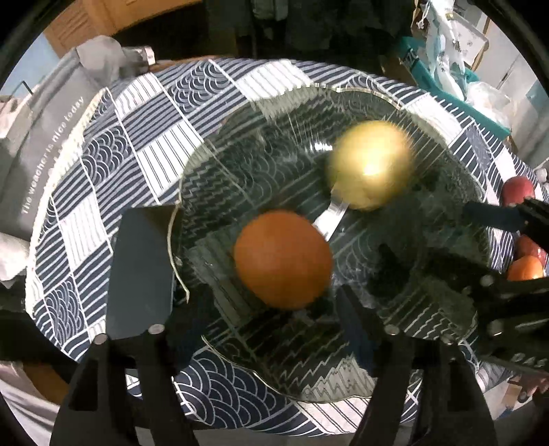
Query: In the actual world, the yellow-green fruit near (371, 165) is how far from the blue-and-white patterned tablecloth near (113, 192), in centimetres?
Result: Looks like 25.5 centimetres.
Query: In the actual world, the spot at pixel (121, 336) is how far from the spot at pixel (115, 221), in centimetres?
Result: Looks like 11.8 centimetres.
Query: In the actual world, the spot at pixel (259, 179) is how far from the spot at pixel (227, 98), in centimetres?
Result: Looks like 12.0 centimetres.
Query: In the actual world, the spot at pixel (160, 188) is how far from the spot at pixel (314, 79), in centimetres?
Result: Looks like 21.6 centimetres.
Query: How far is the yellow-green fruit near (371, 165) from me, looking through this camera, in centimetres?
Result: Roughly 12.4 centimetres from the viewpoint.
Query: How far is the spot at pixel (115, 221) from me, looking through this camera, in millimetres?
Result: Looks like 179 millimetres.
